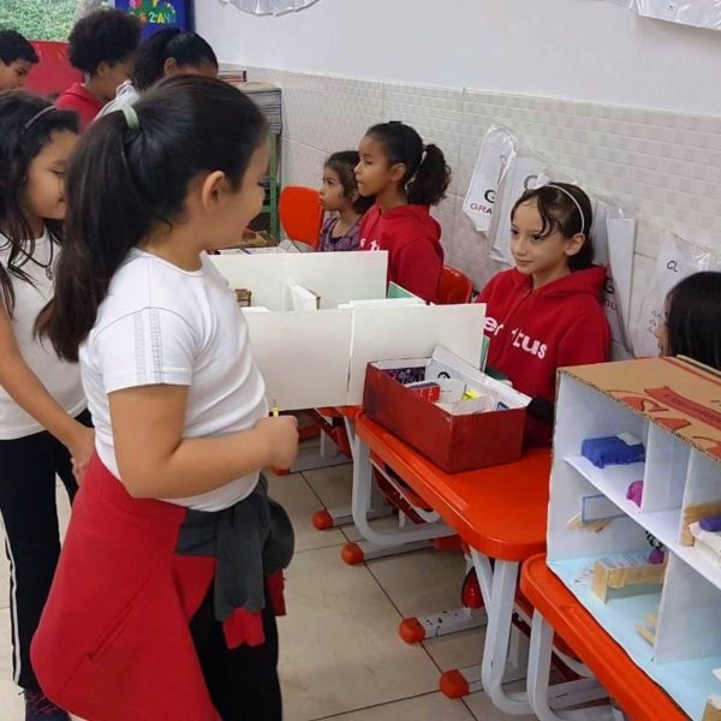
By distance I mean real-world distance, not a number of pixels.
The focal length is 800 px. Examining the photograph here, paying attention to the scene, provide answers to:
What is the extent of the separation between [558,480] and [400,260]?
48.1 inches

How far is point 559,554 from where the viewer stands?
1.15 meters

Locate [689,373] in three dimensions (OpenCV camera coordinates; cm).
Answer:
(43, 2, 105)

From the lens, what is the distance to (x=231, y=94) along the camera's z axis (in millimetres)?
958

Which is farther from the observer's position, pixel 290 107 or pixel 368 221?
pixel 290 107

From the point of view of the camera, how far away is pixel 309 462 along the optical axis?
2.73m

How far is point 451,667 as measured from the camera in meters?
1.83

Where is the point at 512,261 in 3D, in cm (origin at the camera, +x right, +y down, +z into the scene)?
(40, -26, 214)

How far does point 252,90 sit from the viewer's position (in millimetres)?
3867

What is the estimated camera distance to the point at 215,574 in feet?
3.57

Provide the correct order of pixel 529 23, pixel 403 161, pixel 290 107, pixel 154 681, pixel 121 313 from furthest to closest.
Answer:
pixel 290 107, pixel 403 161, pixel 529 23, pixel 154 681, pixel 121 313

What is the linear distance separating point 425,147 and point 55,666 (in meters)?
1.76

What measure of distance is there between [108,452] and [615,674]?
0.69 meters

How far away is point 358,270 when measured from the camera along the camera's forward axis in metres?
2.04

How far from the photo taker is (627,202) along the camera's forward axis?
5.62ft

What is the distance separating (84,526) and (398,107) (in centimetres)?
202

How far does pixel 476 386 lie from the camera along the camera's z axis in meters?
1.54

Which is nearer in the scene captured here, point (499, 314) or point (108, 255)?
point (108, 255)

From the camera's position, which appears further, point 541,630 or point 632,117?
point 632,117

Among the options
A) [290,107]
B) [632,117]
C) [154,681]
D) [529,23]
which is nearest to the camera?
[154,681]

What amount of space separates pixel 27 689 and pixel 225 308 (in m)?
1.09

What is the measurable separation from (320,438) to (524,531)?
1.69m

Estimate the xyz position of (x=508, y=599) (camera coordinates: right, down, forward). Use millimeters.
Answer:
(239, 384, 1294)
